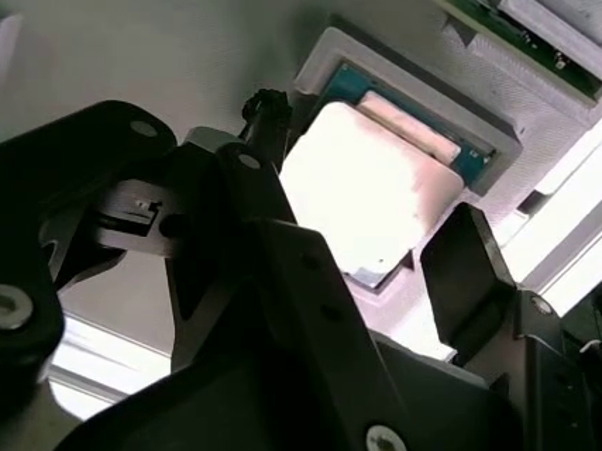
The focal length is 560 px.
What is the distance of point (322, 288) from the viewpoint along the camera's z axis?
0.089 meters

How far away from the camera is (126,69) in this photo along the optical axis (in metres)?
0.149

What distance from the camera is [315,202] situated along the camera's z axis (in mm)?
148

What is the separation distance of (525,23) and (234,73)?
73 mm

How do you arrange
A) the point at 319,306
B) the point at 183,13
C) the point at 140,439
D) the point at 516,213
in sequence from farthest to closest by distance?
the point at 516,213 > the point at 183,13 > the point at 319,306 > the point at 140,439

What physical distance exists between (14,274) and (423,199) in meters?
0.100

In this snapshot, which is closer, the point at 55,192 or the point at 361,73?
the point at 55,192

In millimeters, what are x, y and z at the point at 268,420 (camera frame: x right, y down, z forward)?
(-4, 25, 72)

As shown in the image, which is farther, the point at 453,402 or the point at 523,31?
the point at 523,31

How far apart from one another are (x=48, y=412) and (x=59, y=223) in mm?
32

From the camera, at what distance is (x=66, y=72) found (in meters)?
0.151

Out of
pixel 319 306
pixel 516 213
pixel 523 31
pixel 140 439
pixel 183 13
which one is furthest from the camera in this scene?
pixel 516 213

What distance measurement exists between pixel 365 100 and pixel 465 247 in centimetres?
4.5

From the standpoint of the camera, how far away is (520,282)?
0.185 m

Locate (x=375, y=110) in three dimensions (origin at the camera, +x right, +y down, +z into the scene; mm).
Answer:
(18, -28, 134)

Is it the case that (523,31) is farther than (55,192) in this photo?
Yes

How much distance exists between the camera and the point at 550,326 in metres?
0.111

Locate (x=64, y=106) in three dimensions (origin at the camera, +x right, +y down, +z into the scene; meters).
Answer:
(-0.065, -0.033, 0.157)

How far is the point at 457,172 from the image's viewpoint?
141 mm

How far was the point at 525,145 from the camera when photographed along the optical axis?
14.8cm

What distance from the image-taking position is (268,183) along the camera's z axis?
0.111 meters

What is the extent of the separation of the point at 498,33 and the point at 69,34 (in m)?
0.106

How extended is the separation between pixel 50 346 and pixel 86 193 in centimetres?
3.4
